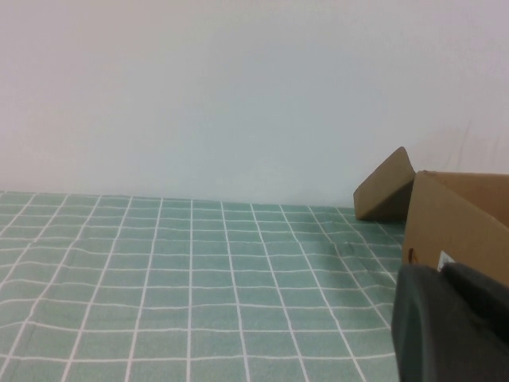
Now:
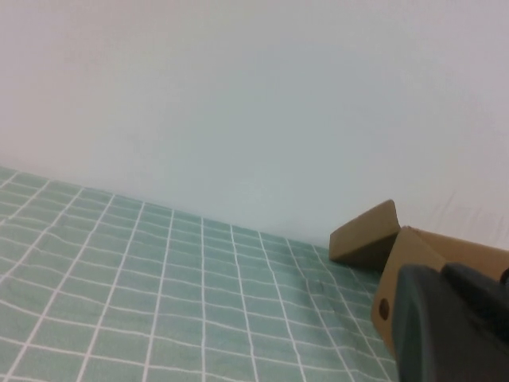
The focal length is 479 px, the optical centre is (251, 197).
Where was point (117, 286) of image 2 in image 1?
[148, 286]
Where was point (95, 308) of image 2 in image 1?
[130, 313]
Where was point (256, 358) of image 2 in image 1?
[295, 332]
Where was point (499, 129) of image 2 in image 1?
[506, 50]
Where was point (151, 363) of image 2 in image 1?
[192, 356]
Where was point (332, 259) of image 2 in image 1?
[358, 218]
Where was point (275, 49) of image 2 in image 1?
[258, 18]
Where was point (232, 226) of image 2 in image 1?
[252, 204]
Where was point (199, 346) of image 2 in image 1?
[237, 330]
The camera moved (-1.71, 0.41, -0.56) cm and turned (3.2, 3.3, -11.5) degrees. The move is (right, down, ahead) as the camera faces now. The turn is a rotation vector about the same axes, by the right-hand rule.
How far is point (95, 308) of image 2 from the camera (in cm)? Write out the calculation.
Match in image 1: (130, 313)
Lens distortion: small
Without the rotation = (130, 313) rotated by (-3.2, -3.3, 11.5) degrees = (74, 314)
Parallax in x = 74 - 95 = -21 px
Pixels from centre = 74 - 251 = -177 px
Depth = (focal length * move right - pixels from centre * move ahead) / parallax = (479 * (-1.71) - (-177) * (-0.56)) / (-21) = (-819.09 - 99.12) / (-21) = -918.21 / (-21) = 43.7 cm
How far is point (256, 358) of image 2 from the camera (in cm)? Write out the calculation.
Match in image 1: (295, 332)
Lens distortion: small
Without the rotation = (295, 332) rotated by (-3.2, -3.3, 11.5) degrees = (237, 364)
Parallax in x = 237 - 256 = -19 px
Pixels from centre = 237 - 251 = -14 px
Depth = (focal length * move right - pixels from centre * move ahead) / parallax = (479 * (-1.71) - (-14) * (-0.56)) / (-19) = (-819.09 - 7.84) / (-19) = -826.93 / (-19) = 43.5 cm
